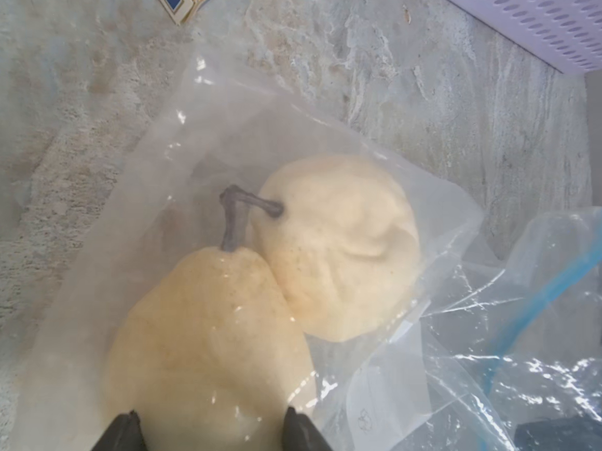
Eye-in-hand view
What's the distance from my viewpoint to pixel (x=31, y=402) (centimetres)? Answer in a sentence.
Answer: The depth of pixel (x=31, y=402) is 10.8 cm.
Report the depth value at pixel (x=521, y=9). Measure in centimetres. Answer in a sentence.
Answer: Pixel (x=521, y=9) sits 30.7 cm from the camera.
Estimate the camera's range to pixel (x=312, y=228). Measure in centimetres. Answer in a sentence.
Answer: From the look of it, pixel (x=312, y=228) is 13.5 cm from the camera.
What depth would a depth sensor at the camera report for the pale yellow pear at (x=203, y=361) (centimetres)? Answer in a sentence.
Answer: In camera coordinates, the pale yellow pear at (x=203, y=361) has a depth of 8.4 cm.
What's the distance to pixel (x=360, y=74) from the camera position (centimetres)? Answer in a sentence.
Answer: The depth of pixel (x=360, y=74) is 23.1 cm.
From pixel (x=360, y=74), how far is the pale yellow pear at (x=203, y=361) (centimetres)? Answer in a sentence.
Answer: In the real scene, pixel (x=360, y=74) and the pale yellow pear at (x=203, y=361) are separated by 19.8 cm, point to point.
Is the distance from the camera to pixel (x=113, y=101) smaller than the distance from the camera to pixel (x=508, y=113)?
Answer: Yes.
What depth would a depth sensor at the camera report for pixel (x=109, y=129) (centimetres)? Answer in a sentence.
Answer: In camera coordinates, pixel (x=109, y=129) has a depth of 12.7 cm.
